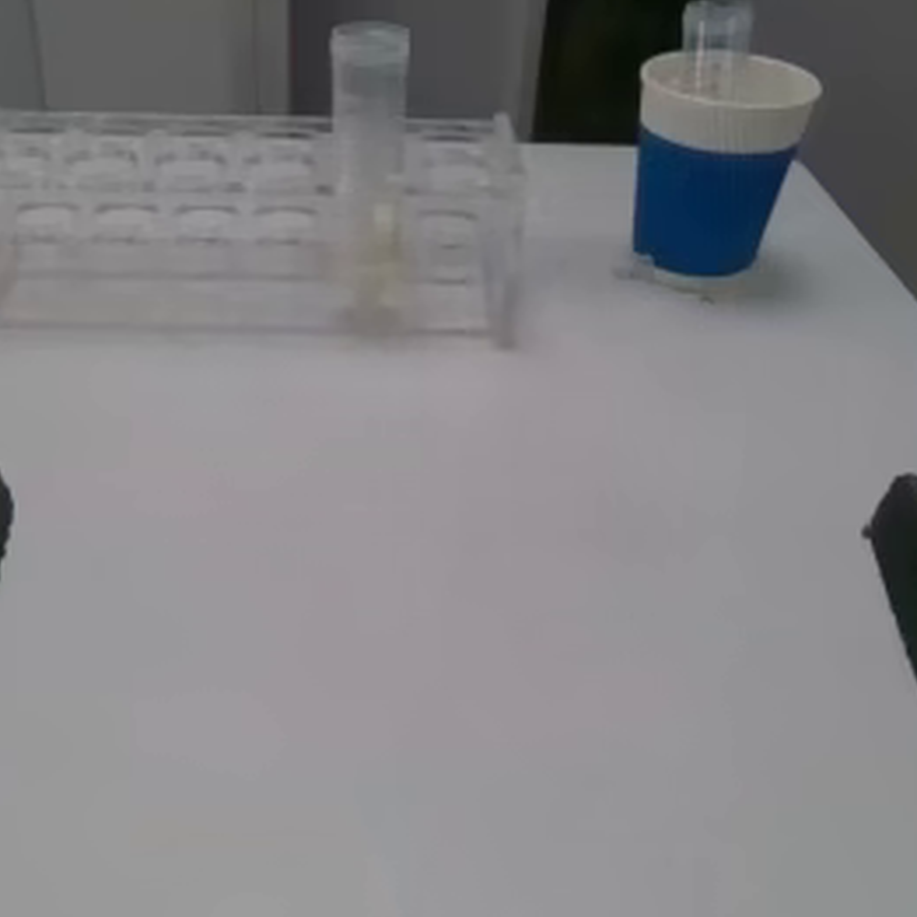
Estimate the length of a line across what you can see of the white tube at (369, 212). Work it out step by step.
True span ≈ 12.5 cm
Opposite edges: (369, 22), (369, 334)
Span in the image = 334 − 22 = 312 px
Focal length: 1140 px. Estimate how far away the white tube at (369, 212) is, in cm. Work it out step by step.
Distance from the camera = focal length × true span ÷ span in the image = 1140 × 12.5 ÷ 312 = 45.7 cm
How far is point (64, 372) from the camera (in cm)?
46.8
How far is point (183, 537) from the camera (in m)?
0.388
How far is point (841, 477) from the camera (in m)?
0.422
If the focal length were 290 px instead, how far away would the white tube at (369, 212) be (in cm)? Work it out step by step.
Distance from the camera = focal length × true span ÷ span in the image = 290 × 12.5 ÷ 312 = 11.6 cm
